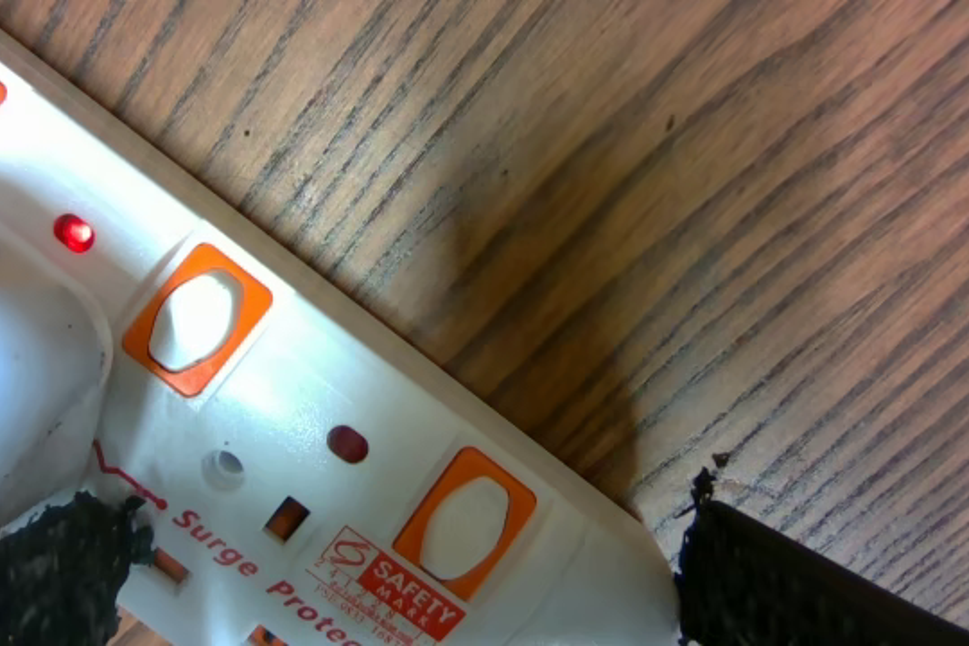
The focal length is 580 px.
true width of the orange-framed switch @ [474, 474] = 0.6 inches
